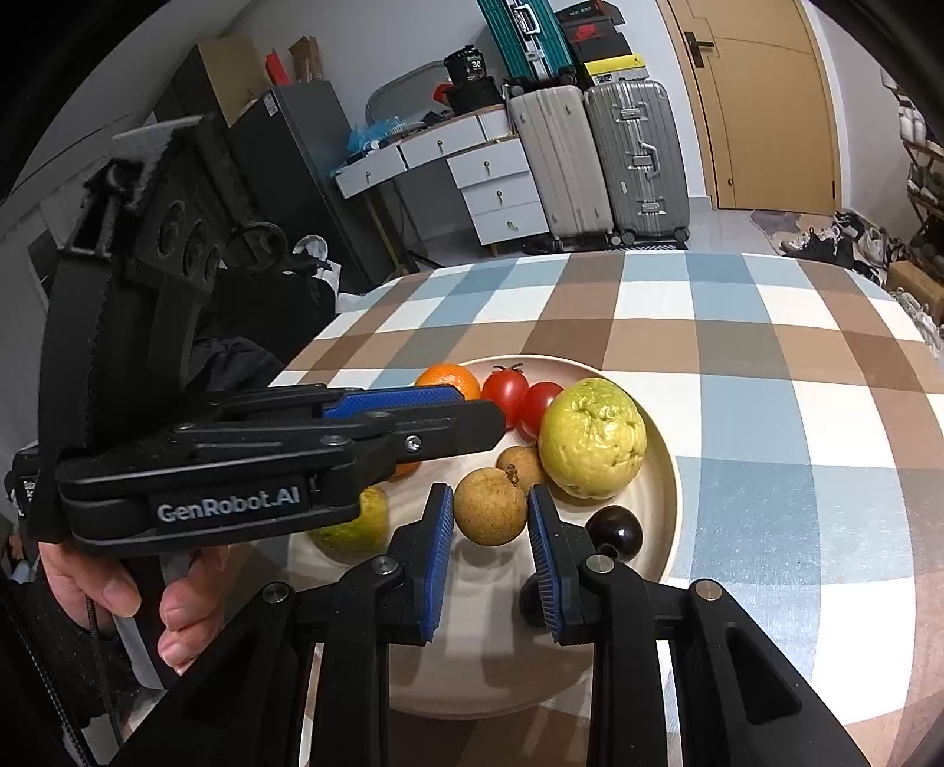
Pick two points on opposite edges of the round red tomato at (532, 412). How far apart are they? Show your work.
True size ≈ 3.0 cm
Opposite edges: (523, 430), (549, 382)
Apparent size = √((549 − 523)² + (430 − 382)²) = 55 px
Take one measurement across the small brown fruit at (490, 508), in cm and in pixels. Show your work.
True size ≈ 2.8 cm
Opposite edges: (490, 468), (490, 546)
Apparent size = 546 − 468 = 78 px
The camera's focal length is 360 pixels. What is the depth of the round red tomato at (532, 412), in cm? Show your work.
Depth = focal length × true size / apparent size = 360 × 3.0 / 55 = 19.6 cm
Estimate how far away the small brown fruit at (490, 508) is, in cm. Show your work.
Depth = focal length × true size / apparent size = 360 × 2.8 / 78 = 12.9 cm
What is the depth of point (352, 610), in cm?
6.2
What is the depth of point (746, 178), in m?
1.452
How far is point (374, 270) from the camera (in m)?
2.070
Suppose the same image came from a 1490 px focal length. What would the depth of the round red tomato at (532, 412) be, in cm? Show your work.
Depth = focal length × true size / apparent size = 1490 × 3.0 / 55 = 81.3 cm
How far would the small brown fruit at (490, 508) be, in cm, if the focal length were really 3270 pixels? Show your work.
Depth = focal length × true size / apparent size = 3270 × 2.8 / 78 = 117.4 cm
